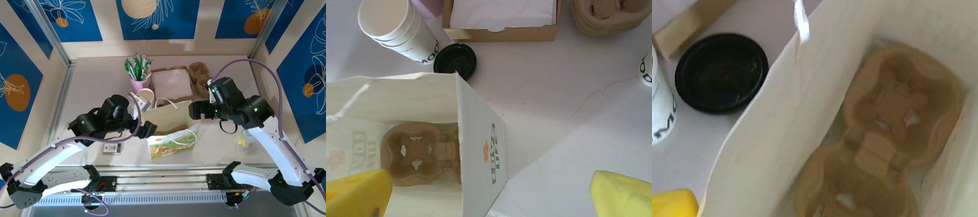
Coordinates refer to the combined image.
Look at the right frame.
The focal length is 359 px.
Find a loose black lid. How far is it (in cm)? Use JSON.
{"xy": [722, 72], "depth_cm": 36.7}
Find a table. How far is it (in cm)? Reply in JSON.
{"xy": [702, 156], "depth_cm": 33.6}
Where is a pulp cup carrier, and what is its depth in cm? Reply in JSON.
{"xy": [874, 161], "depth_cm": 32.4}
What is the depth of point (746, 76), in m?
0.366
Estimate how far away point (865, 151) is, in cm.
32.4
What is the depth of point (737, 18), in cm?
40.4
